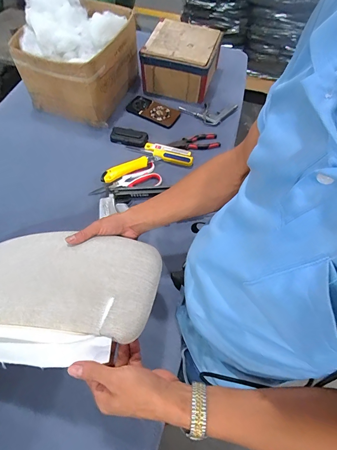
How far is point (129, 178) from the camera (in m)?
0.727
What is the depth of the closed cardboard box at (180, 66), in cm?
90.4
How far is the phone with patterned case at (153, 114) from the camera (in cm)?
87.5
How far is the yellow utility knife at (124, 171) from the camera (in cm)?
75.6
